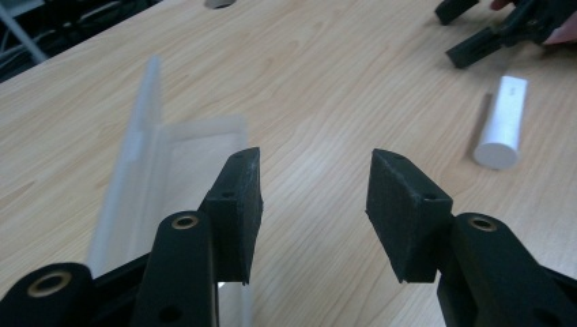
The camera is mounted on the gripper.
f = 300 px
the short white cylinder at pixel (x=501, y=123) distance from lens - 0.216m.
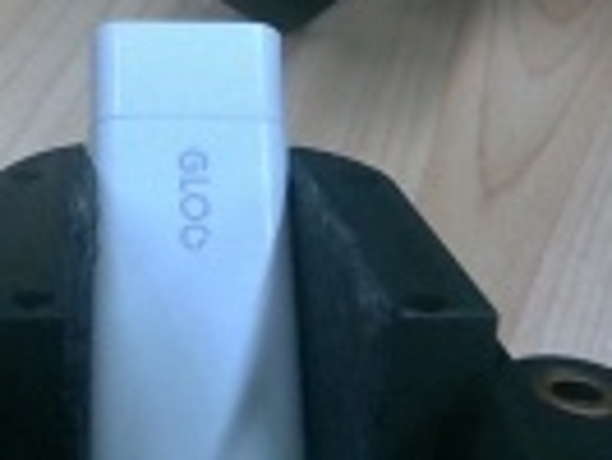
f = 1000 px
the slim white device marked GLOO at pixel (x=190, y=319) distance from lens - 0.088m.
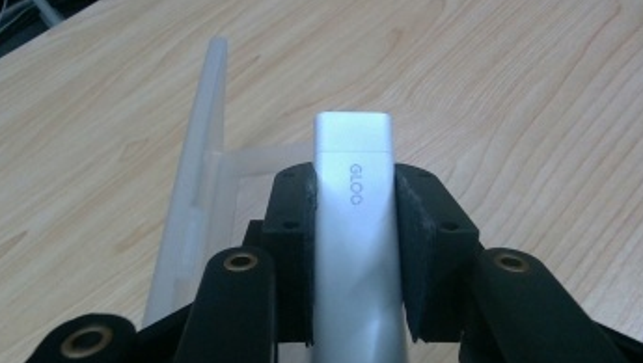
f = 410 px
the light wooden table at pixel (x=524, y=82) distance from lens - 0.224m.
